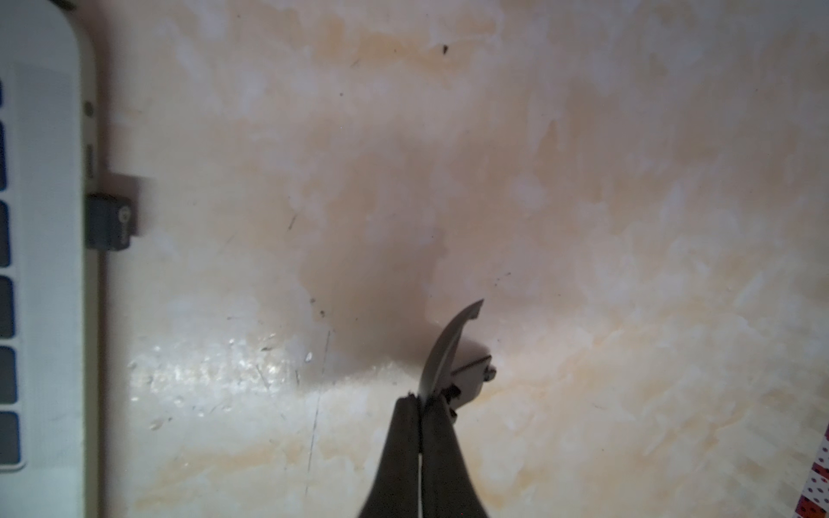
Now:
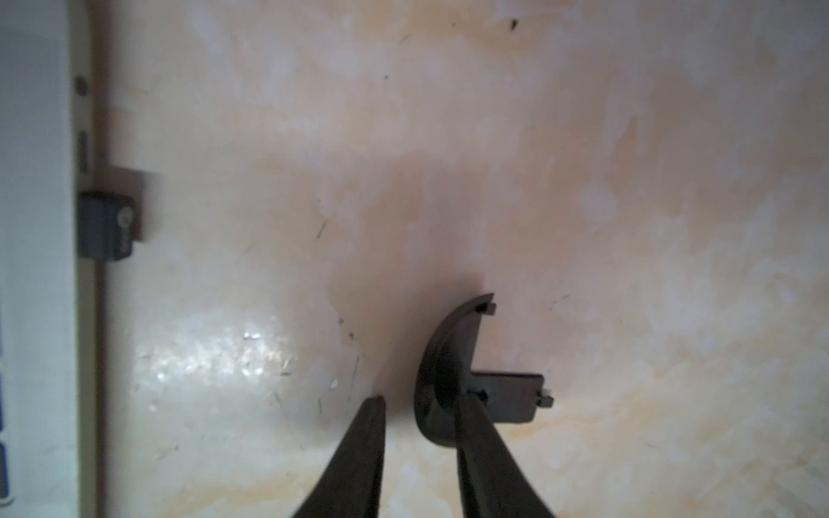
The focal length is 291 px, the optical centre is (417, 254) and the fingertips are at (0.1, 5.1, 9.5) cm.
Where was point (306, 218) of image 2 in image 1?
[278, 212]
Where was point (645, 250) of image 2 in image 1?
[573, 232]
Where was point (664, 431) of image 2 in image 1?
[607, 393]
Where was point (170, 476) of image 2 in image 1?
[165, 445]
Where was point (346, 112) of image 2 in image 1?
[309, 123]
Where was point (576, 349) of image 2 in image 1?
[521, 320]
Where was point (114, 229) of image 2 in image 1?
[116, 224]
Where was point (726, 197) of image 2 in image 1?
[639, 185]
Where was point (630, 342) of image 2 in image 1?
[569, 313]
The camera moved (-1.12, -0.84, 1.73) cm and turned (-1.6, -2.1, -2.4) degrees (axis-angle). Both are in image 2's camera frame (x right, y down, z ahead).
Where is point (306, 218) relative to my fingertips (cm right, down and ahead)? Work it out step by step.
Same point in image 1: (278, 212)
Lens distortion: small
Corrected for the turn = (278, 212) rotated by (1.6, 2.1, 2.4) degrees = (292, 199)
Disparity in y = 199 - 218 = -19 px
Pixels from centre = 199 - 254 = -55 px
Depth = (focal length · move down - pixels from centre · move ahead) / disparity = (291 · (-0.84) - (-55) · 1.73) / (-19) = (-244.44 - (-95.15)) / (-19) = -149.29 / (-19) = 7.9 cm
Right of the camera = (x - centre x) · depth / focal length = (306 - 417) · 7.9 / 291 = -3.0 cm
Down from the camera = (y - centre y) · depth / focal length = (218 - 254) · 7.9 / 291 = -1.0 cm
From the fingertips = (right, down, depth) - fingertips = (-3.0, -1.0, 7.9) - (0.1, 5.1, 9.5) = (-3.1, -6.1, -1.6) cm
If I closed now, would that point be between the fingertips? no
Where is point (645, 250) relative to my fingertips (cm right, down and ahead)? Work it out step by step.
Same point in image 1: (573, 232)
Lens distortion: small
Corrected for the turn = (573, 232) rotated by (1.6, 2.1, 2.4) degrees = (588, 230)
Disparity in x = 588 - 645 = -57 px
Pixels from centre = 588 - 417 = 171 px
Depth = (focal length · move right - pixels from centre · move ahead) / disparity = (291 · (-1.12) - 171 · 1.73) / (-57) = (-325.92 - 295.83) / (-57) = -621.75 / (-57) = 10.9 cm
Right of the camera = (x - centre x) · depth / focal length = (645 - 417) · 10.9 / 291 = 8.5 cm
Down from the camera = (y - centre y) · depth / focal length = (250 - 254) · 10.9 / 291 = -0.1 cm
From the fingertips = (right, down, depth) - fingertips = (8.5, -0.1, 10.9) - (0.1, 5.1, 9.5) = (8.4, -5.2, 1.4) cm
If I closed now, would that point be between the fingertips? no
